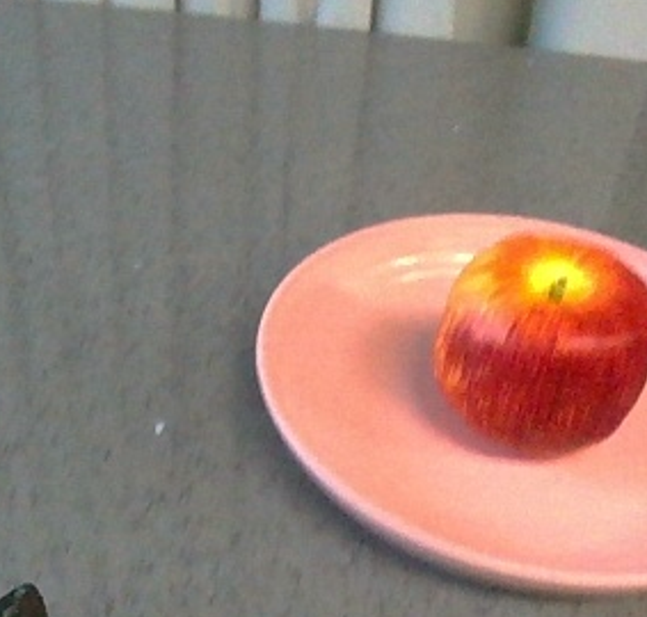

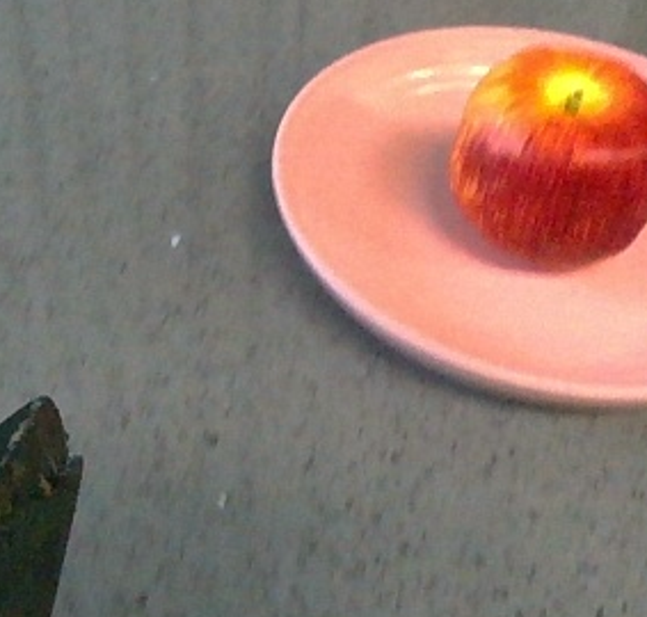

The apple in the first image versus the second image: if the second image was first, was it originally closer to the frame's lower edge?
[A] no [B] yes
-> [A] no
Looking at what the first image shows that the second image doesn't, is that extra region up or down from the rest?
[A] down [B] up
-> [B] up
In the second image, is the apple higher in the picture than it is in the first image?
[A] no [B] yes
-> [B] yes
